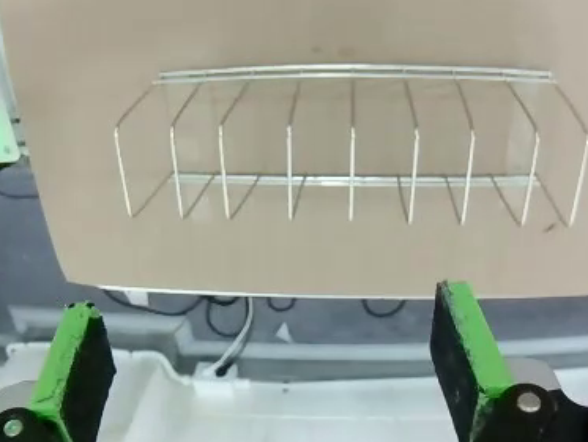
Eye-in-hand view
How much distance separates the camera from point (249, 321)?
Point (249, 321) sits about 1741 mm away.
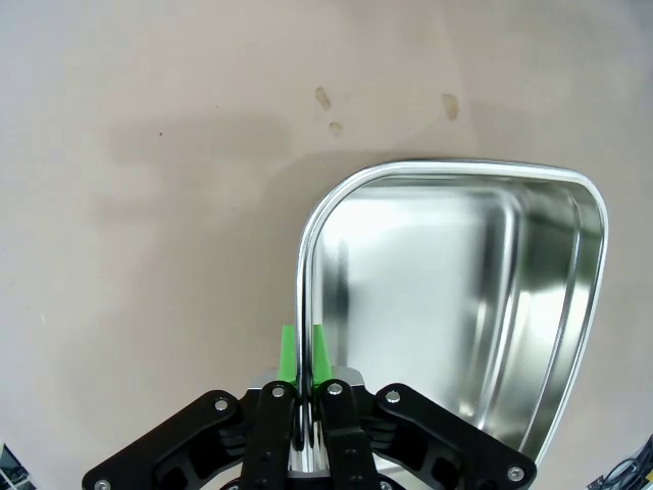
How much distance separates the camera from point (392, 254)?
Point (392, 254) sits about 167 mm away.
